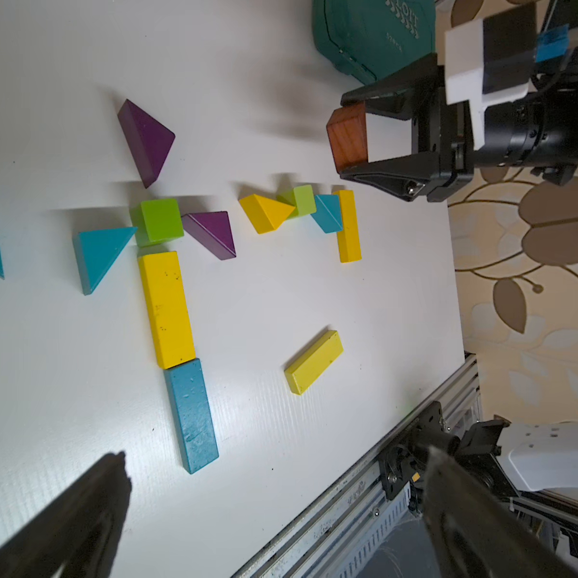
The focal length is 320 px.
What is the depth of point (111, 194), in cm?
25.8
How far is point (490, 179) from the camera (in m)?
0.66
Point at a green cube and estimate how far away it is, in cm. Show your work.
Position in the image: (157, 215)
Edge pixels: (152, 200), (161, 242)
Size in pixels = √((161 - 152)² + (242 - 200)²) = 43 px
Real size ≈ 3.2 cm
Depth = focal length × real size / size in pixels = 320 × 3.2 / 43 = 23.8 cm
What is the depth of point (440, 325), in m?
0.62
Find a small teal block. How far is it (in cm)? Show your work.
Position in the image: (186, 376)
Edge pixels: (181, 364), (202, 467)
Size in pixels = √((202 - 181)² + (467 - 364)²) = 105 px
Real size ≈ 8.9 cm
Depth = focal length × real size / size in pixels = 320 × 8.9 / 105 = 27.1 cm
